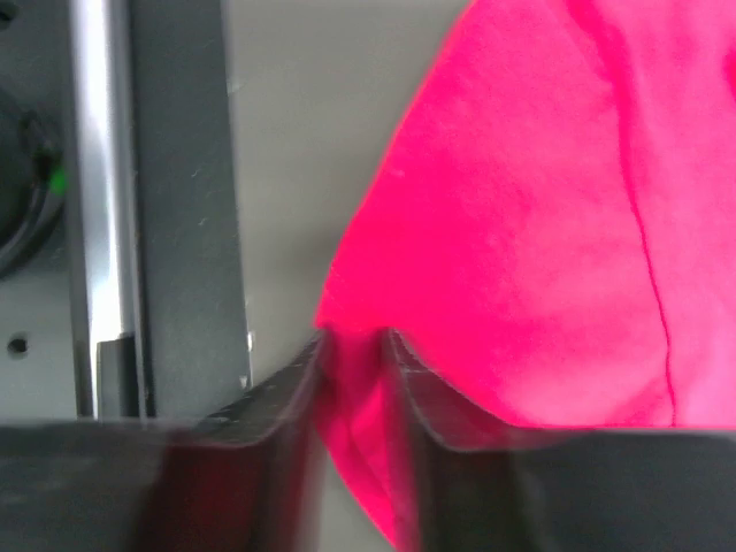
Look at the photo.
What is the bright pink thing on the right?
It is a piece of soft fabric with a seam or crease running down it.
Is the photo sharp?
No, it is rather blurry, especially around the gripper at the bottom.
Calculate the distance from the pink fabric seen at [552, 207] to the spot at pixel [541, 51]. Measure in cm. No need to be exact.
6 centimetres.
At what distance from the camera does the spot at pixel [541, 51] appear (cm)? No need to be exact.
18 centimetres.
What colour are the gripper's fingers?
Dark grey or black.
